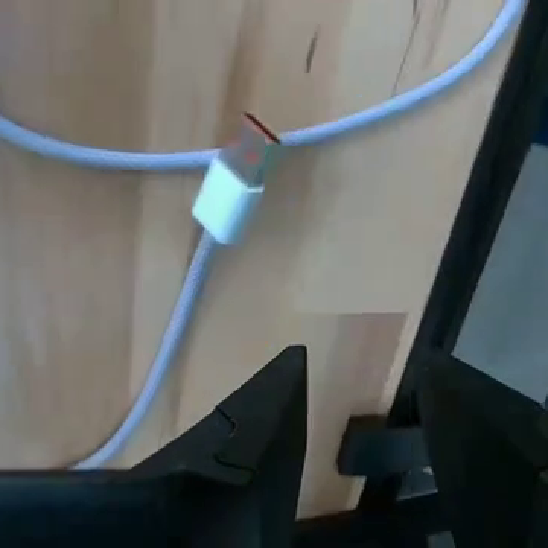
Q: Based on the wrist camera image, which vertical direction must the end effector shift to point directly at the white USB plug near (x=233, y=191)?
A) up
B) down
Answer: A)
